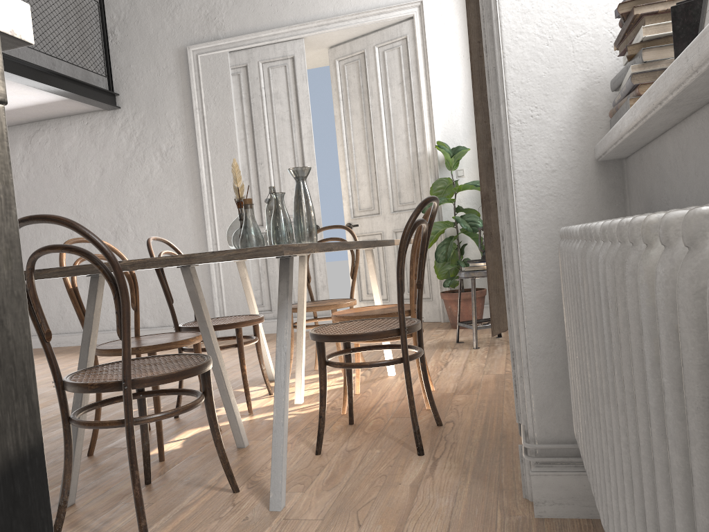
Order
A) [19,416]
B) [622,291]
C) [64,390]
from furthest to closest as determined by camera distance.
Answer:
[64,390] → [622,291] → [19,416]

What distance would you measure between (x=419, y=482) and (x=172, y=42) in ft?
18.4

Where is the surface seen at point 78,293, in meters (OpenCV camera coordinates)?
(-1.14, 0.09, 2.55)

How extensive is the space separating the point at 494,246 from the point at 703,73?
1521mm

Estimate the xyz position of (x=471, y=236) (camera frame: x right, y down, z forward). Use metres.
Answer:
(1.00, -0.30, 5.27)

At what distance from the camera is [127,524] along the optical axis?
1829 mm

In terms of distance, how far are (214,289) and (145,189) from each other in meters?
1.30

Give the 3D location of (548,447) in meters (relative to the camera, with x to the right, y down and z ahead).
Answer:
(0.50, 0.46, 1.60)

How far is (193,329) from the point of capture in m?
2.99

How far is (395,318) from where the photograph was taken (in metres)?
2.55

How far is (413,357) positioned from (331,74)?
462 cm

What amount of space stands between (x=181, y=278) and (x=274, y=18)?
2.75m

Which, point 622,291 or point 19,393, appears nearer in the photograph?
point 19,393

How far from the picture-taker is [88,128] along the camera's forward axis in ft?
21.4

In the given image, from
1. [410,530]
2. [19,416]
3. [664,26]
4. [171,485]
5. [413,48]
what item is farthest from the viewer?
[413,48]

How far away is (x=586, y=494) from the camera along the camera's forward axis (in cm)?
158

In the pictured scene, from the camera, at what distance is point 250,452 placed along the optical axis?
7.85 feet

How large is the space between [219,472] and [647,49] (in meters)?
1.86

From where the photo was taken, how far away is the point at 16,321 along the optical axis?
16.1 inches

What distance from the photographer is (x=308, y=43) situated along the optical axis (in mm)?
6096

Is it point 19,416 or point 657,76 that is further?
point 657,76

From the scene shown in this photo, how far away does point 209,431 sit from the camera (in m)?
2.75

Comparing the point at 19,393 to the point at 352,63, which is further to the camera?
the point at 352,63
